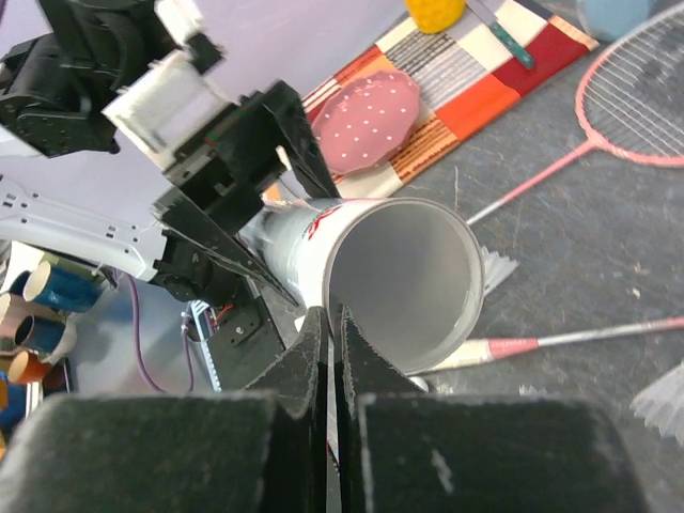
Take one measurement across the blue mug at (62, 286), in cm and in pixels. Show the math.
Actual size ≈ 7.2 cm
Edge pixels: (55, 306), (69, 272)
Apparent size = √((69 − 55)² + (306 − 272)²) = 37 px
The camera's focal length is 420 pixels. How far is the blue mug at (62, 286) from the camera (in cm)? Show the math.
Distance = focal length × actual size / apparent size = 420 × 7.2 / 37 = 81.7 cm
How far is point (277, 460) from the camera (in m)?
0.037
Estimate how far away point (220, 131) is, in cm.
25.1
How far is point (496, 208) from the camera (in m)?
0.494
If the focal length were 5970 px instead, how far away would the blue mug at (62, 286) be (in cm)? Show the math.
Distance = focal length × actual size / apparent size = 5970 × 7.2 / 37 = 1161.7 cm
